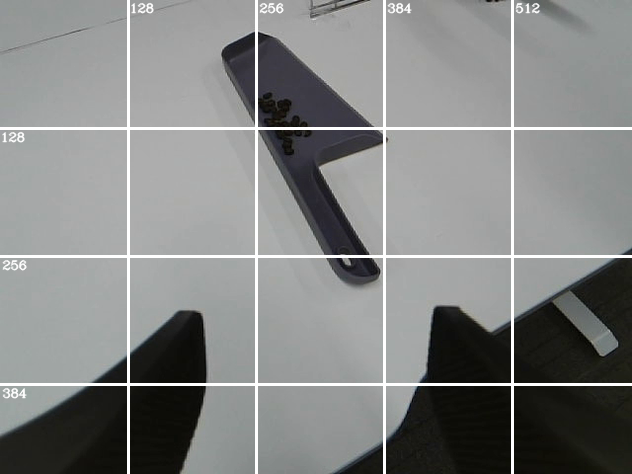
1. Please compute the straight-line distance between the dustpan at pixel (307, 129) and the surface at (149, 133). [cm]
14
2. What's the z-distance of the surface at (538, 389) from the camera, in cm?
8
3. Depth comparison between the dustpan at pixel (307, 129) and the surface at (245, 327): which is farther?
dustpan at pixel (307, 129)
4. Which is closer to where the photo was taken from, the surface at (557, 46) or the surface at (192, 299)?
surface at (192, 299)
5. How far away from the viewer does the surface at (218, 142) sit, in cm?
42
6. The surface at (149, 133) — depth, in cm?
43
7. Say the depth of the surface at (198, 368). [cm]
11
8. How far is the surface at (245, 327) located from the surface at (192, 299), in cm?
4
